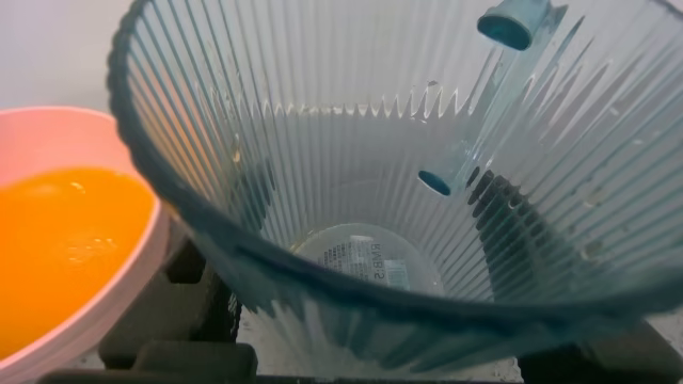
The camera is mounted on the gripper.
The spot at pixel 48,49 and the spot at pixel 35,329: which one is nearer to the camera?
Comparing the spot at pixel 48,49 and the spot at pixel 35,329, the smaller distance from the camera belongs to the spot at pixel 35,329.
For this image, determine the depth of the spot at pixel 116,268. Report lengths in m.
The distance from the camera to the spot at pixel 116,268 is 0.201 metres.
Depth estimate for the spot at pixel 86,134, please. Report lengths in m.
From the lens, the spot at pixel 86,134 is about 0.200 metres away.
